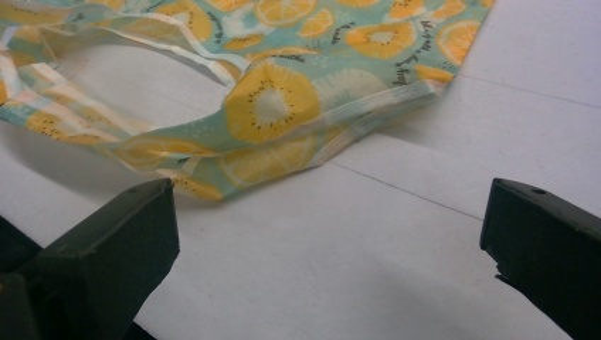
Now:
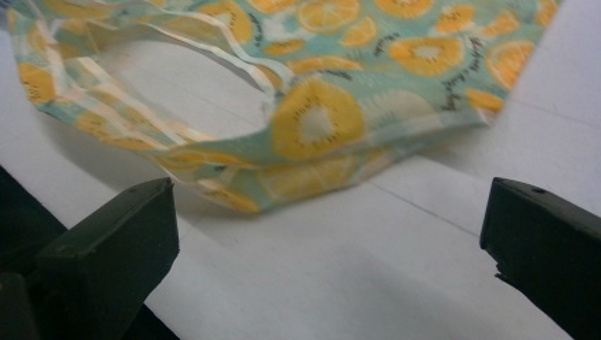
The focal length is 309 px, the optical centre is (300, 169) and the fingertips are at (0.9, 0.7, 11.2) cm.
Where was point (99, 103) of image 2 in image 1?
[53, 103]
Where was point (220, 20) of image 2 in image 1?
[178, 19]
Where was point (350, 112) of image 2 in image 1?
[305, 93]
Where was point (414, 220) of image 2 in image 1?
[377, 194]
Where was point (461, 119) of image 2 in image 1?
[412, 92]
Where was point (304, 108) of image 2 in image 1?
[257, 90]
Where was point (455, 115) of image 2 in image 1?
[406, 88]
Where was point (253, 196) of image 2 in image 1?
[215, 183]
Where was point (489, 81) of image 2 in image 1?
[441, 59]
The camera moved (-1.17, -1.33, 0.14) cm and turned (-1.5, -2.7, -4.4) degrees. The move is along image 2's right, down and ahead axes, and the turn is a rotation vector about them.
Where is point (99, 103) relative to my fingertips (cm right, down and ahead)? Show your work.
Match in image 1: (53, 103)
Lens distortion: small
With the camera's turn undone = (53, 103) rotated by (1.5, 2.7, 4.4) degrees = (80, 79)
Parallax in y = 79 - 103 = -24 px
Pixels from centre = 79 - 169 = -90 px
Depth = (focal length * move down - pixels from centre * move ahead) / parallax = (309 * (-1.33) - (-90) * 0.14) / (-24) = (-410.97 - (-12.6)) / (-24) = -398.37 / (-24) = 16.6 cm
Right of the camera = (x - centre x) * depth / focal length = (99 - 300) * 16.6 / 309 = -10.8 cm
Down from the camera = (y - centre y) * depth / focal length = (103 - 169) * 16.6 / 309 = -3.5 cm
From the fingertips = (right, down, depth) - fingertips = (-10.8, -3.5, 16.6) - (0.9, 0.7, 11.2) = (-11.7, -4.2, 5.4) cm
Is that point where the fingertips would close? no
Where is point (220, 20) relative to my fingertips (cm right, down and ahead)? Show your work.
Match in image 1: (178, 19)
Lens distortion: small
With the camera's turn undone = (178, 19) rotated by (1.5, 2.7, 4.4) degrees = (205, 3)
Parallax in y = 3 - 20 = -17 px
Pixels from centre = 3 - 169 = -166 px
Depth = (focal length * move down - pixels from centre * move ahead) / parallax = (309 * (-1.33) - (-166) * 0.14) / (-17) = (-410.97 - (-23.24)) / (-17) = -387.73 / (-17) = 22.8 cm
Right of the camera = (x - centre x) * depth / focal length = (220 - 300) * 22.8 / 309 = -5.9 cm
Down from the camera = (y - centre y) * depth / focal length = (20 - 169) * 22.8 / 309 = -11.0 cm
From the fingertips = (right, down, depth) - fingertips = (-5.9, -11.0, 22.8) - (0.9, 0.7, 11.2) = (-6.8, -11.7, 11.6) cm
Is that point where the fingertips would close? no
